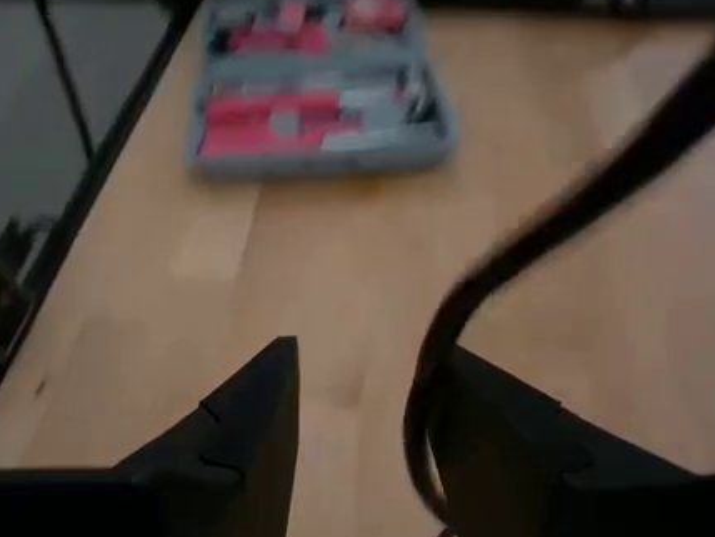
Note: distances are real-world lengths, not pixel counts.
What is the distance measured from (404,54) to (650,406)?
1.090 ft

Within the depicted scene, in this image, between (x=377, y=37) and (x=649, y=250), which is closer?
(x=649, y=250)

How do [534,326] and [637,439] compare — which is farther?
[534,326]

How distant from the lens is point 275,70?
1.489ft

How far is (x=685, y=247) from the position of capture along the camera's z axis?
14.84 inches

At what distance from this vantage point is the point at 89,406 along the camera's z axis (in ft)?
0.931

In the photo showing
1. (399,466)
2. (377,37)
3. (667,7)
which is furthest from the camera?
(667,7)

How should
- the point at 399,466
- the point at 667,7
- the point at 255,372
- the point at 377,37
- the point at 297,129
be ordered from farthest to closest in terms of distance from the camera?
the point at 667,7, the point at 377,37, the point at 297,129, the point at 399,466, the point at 255,372

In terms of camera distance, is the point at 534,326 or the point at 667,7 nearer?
the point at 534,326

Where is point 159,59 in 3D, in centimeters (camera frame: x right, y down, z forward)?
(-19.0, -20.0, 49.9)

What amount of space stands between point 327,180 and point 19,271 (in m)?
0.214

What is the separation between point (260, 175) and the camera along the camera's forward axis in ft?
1.307

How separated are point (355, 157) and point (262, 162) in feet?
0.222

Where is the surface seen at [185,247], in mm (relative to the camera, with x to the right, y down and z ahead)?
(-116, -14, 356)

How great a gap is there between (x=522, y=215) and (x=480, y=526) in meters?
0.330

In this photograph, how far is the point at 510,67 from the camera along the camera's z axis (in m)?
0.505

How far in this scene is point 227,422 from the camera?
67 millimetres

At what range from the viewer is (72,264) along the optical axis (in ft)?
1.124

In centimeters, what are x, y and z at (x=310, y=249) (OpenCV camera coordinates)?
(-3.2, -1.3, 36.1)

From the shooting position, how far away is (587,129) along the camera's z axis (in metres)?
0.453

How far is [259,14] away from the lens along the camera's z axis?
51.9 cm

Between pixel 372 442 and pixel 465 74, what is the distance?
1.156ft

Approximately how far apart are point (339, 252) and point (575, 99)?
26.8 cm
